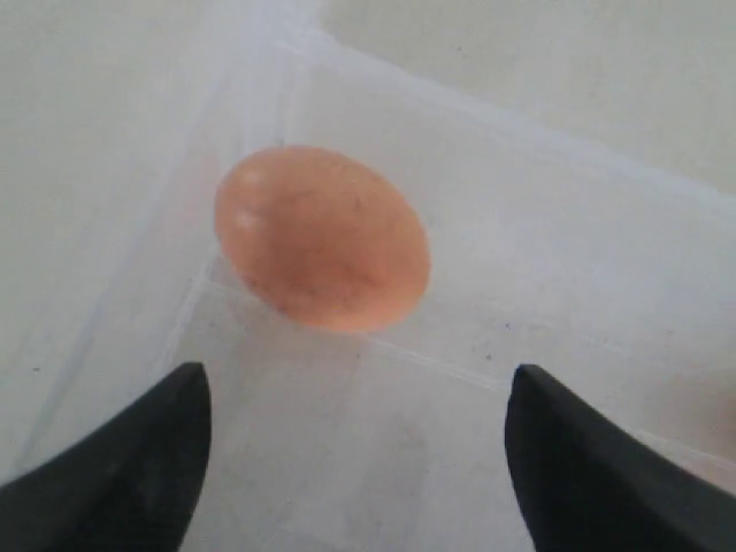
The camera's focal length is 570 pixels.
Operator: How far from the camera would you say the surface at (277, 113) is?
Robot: The surface at (277, 113) sits about 199 millimeters away.
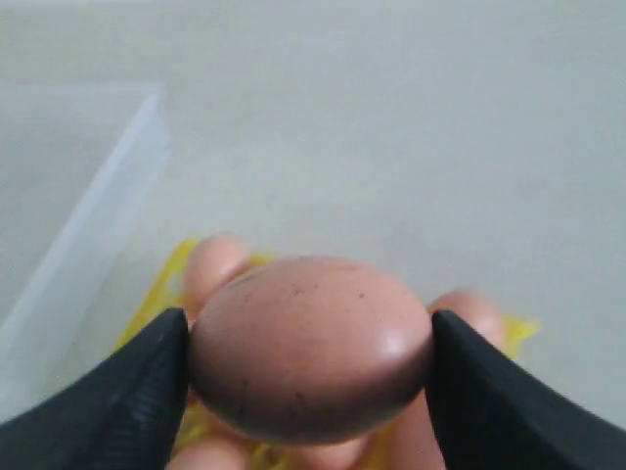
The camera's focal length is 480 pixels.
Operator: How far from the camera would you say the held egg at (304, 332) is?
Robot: The held egg at (304, 332) sits about 94 millimeters away.
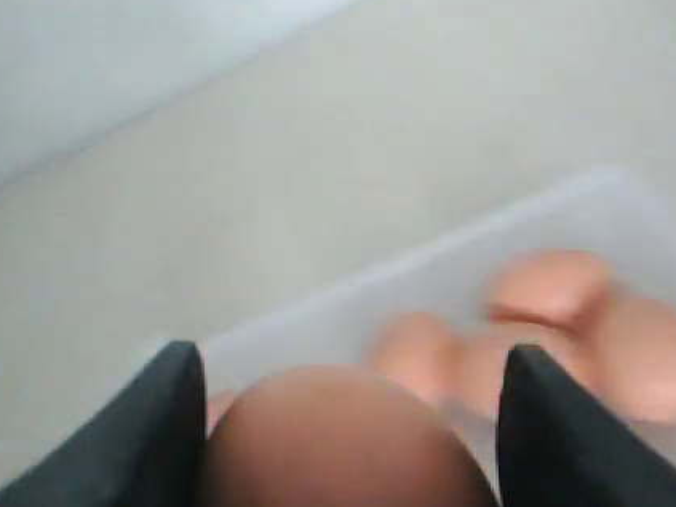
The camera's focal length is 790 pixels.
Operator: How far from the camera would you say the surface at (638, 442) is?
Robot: The surface at (638, 442) sits about 91 millimeters away.
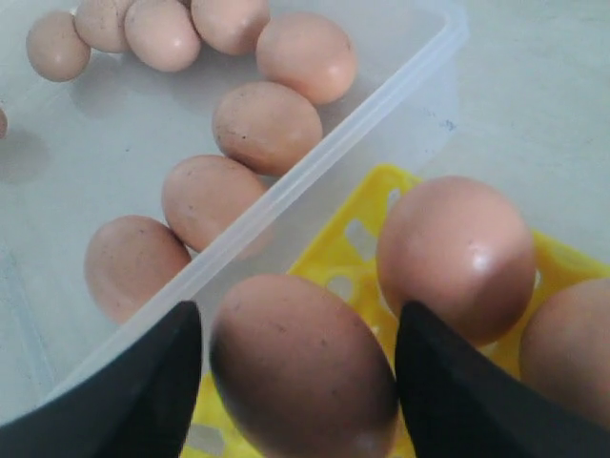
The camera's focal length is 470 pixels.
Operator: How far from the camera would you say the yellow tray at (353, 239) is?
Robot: The yellow tray at (353, 239) sits about 174 millimeters away.
